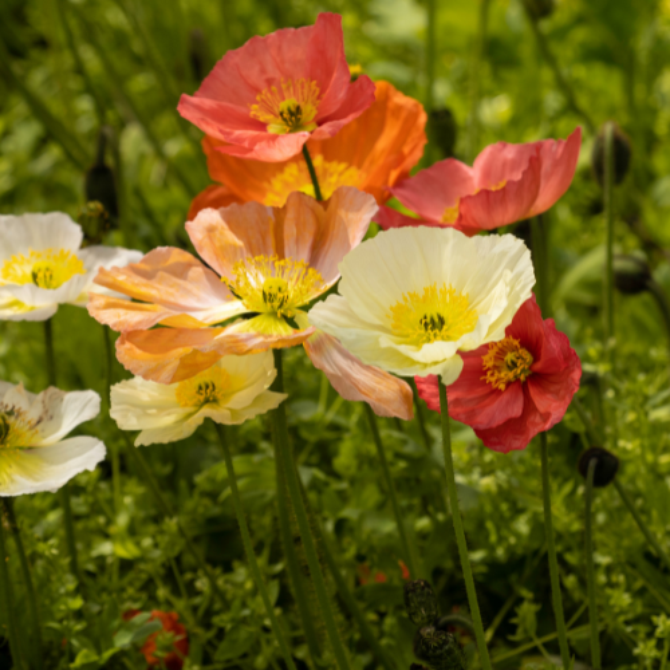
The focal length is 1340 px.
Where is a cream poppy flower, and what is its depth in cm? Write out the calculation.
Pixel: (425, 299)
Edges: (312, 323), (532, 272)
Apparent span = sqrt((532 - 312)^2 + (323 - 272)^2) = 226 px
True span: about 6.5 cm
Depth = focal length * true span / apparent span = 1340 * 6.5 / 226 = 38.5 cm
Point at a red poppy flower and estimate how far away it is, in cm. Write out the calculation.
Pixel: (488, 186)
Edges: (375, 219), (576, 162)
Apparent span = sqrt((576 - 375)^2 + (219 - 162)^2) = 209 px
True span: about 7.1 cm
Depth = focal length * true span / apparent span = 1340 * 7.1 / 209 = 45.5 cm
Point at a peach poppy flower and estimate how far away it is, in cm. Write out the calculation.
Pixel: (249, 288)
Edges: (89, 307), (338, 278)
Apparent span = sqrt((338 - 89)^2 + (307 - 278)^2) = 251 px
True span: about 8.0 cm
Depth = focal length * true span / apparent span = 1340 * 8.0 / 251 = 42.7 cm
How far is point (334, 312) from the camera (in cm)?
37.9
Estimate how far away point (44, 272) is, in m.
0.487
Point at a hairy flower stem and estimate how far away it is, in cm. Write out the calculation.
Pixel: (63, 488)
Edges: (47, 319), (82, 584)
Apparent span = sqrt((82 - 47)^2 + (584 - 319)^2) = 267 px
True span: about 10.0 cm
Depth = focal length * true span / apparent span = 1340 * 10.0 / 267 = 50.2 cm
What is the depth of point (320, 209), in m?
0.434
